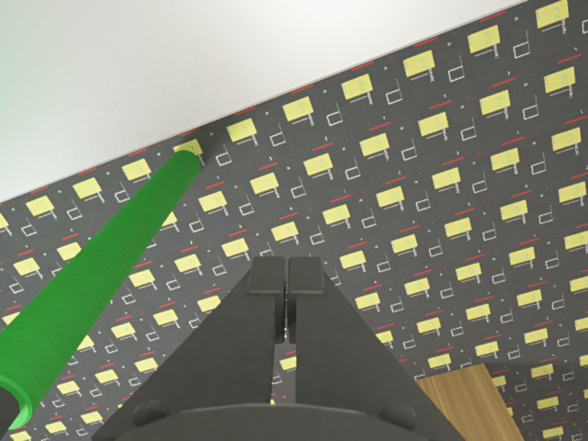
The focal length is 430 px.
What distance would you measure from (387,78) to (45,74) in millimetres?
971

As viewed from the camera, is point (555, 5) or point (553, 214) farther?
point (553, 214)

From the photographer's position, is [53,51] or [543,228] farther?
[543,228]

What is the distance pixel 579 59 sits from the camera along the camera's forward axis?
1135mm

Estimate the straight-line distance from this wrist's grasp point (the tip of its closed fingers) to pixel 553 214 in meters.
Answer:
1.439

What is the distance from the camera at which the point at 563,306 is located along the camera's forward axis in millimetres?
1465

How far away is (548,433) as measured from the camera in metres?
1.722

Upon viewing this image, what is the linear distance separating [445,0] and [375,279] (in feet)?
3.875

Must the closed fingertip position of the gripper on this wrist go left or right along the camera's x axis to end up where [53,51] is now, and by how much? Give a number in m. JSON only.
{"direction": "left", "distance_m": 0.189}

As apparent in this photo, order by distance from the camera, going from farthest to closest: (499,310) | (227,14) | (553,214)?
(499,310)
(553,214)
(227,14)

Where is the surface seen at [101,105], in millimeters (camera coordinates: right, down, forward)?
(-160, -96, 358)

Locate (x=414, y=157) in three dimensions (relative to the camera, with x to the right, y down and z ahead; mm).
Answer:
(353, -184, 1256)

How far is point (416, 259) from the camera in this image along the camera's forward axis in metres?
1.399

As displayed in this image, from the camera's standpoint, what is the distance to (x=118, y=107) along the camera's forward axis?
14.14 inches

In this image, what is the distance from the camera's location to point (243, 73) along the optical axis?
346 millimetres

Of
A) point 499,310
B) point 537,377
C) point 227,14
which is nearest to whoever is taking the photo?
point 227,14

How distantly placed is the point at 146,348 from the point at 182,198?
24.61 inches

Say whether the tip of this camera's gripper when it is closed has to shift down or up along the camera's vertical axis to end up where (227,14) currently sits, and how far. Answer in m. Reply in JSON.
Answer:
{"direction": "up", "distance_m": 0.175}

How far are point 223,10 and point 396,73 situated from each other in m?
0.925

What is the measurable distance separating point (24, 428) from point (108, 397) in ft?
1.394

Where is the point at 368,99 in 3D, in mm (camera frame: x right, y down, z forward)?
(207, -334, 1189)

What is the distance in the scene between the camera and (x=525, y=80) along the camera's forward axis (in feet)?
3.806

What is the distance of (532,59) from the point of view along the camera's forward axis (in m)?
1.137

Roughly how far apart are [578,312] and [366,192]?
0.873 metres

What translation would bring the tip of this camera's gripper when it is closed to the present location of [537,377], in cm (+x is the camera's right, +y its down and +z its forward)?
(90.6, 56.5, 147.2)

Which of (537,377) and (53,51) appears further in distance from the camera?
(537,377)

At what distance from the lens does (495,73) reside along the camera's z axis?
1.155 metres
